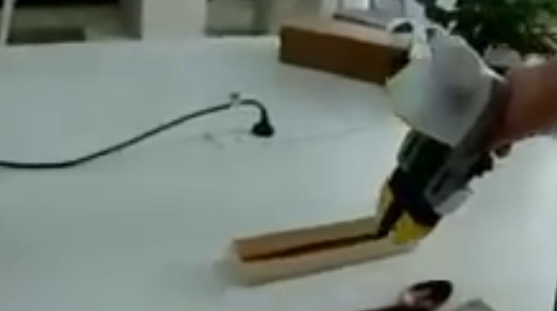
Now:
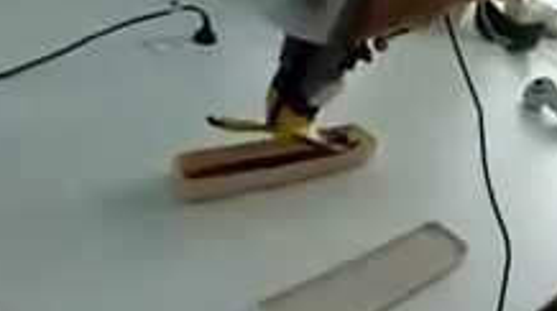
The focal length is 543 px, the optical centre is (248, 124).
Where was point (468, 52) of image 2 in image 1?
hidden
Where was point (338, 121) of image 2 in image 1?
hidden
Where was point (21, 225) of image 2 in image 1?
[88, 300]
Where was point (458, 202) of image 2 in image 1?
[501, 281]
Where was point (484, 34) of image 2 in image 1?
hidden
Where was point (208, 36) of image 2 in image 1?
[266, 129]
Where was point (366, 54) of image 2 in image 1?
moved
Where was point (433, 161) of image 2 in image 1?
[479, 242]
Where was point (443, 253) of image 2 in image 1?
out of view
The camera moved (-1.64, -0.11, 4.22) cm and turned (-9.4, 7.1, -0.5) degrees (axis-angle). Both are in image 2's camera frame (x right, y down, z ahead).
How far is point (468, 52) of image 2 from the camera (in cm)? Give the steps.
In image 1: hidden, so can't triangulate
Depth by eye ≈ 100.8 cm
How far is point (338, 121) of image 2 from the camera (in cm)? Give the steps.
In image 1: hidden, so can't triangulate
Depth by eye ≈ 69.0 cm
